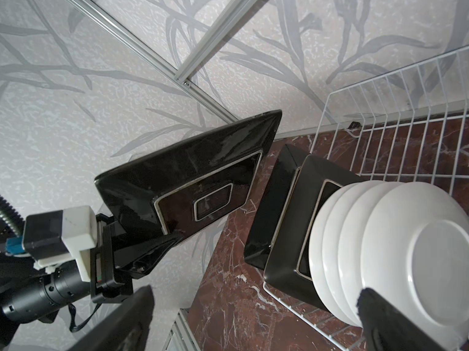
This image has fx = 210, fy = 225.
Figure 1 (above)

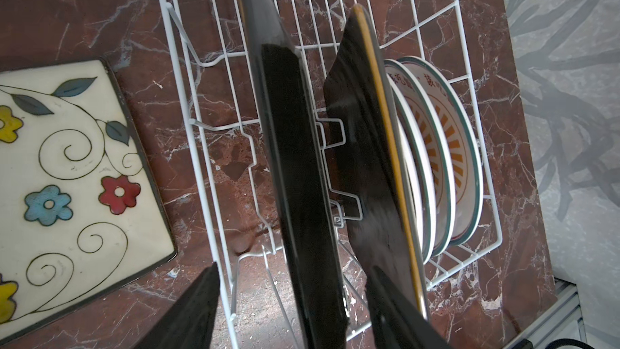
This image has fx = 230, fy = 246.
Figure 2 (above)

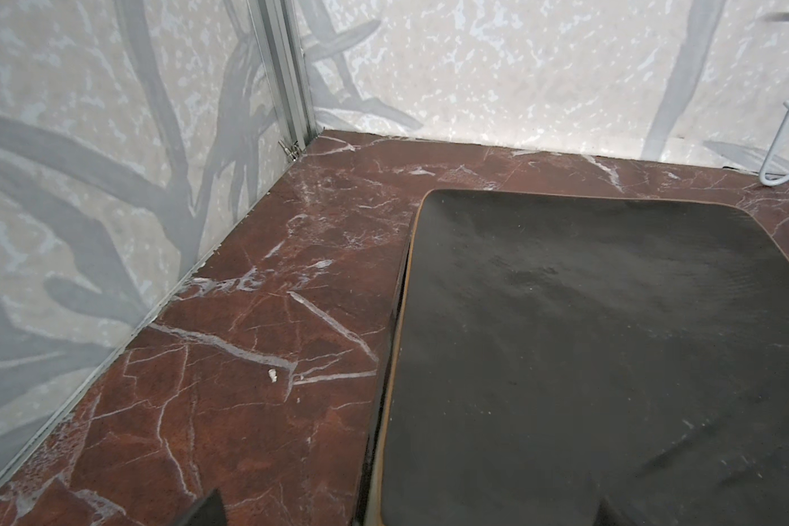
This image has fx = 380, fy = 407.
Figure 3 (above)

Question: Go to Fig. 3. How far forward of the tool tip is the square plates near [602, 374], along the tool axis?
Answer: 7.0cm.

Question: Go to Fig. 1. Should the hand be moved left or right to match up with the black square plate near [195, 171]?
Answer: Left.

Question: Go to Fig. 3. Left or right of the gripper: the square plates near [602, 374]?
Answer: Right.

